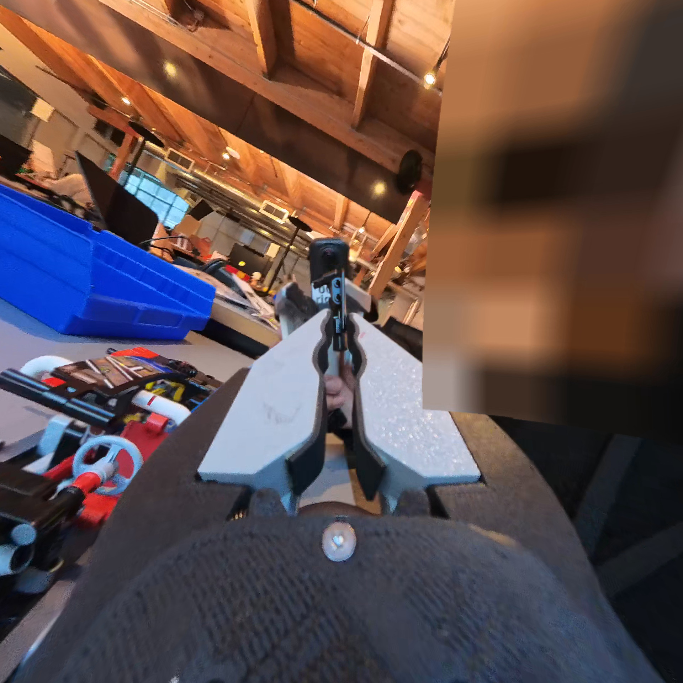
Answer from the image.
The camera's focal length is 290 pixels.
<question>At what distance from the camera does the spot at (x=354, y=409) appear?</question>
<answer>From the lens, the spot at (x=354, y=409) is about 0.09 m away.</answer>
<question>Say whether the spot at (x=213, y=36) is located less than 6 m from the camera that shot this. Yes or no?</question>
<answer>yes</answer>
<question>Check which of the spot at (x=164, y=280) and the spot at (x=128, y=73) is farther from the camera.</question>
<answer>Measured from the camera, the farther of the spot at (x=164, y=280) and the spot at (x=128, y=73) is the spot at (x=128, y=73).</answer>
<question>What depth would a depth sensor at the camera report for the spot at (x=367, y=73)?</question>
<answer>From where the picture was taken, the spot at (x=367, y=73) is about 2.82 m away.</answer>
<question>What's the depth to the spot at (x=49, y=58)?</question>
<answer>The range from the camera to the spot at (x=49, y=58) is 4.80 m.</answer>
<question>Tell me how far into the scene the spot at (x=628, y=476) sits, measured from the camera.</question>
<answer>Along the camera's viewing axis, the spot at (x=628, y=476) is 0.20 m out.</answer>
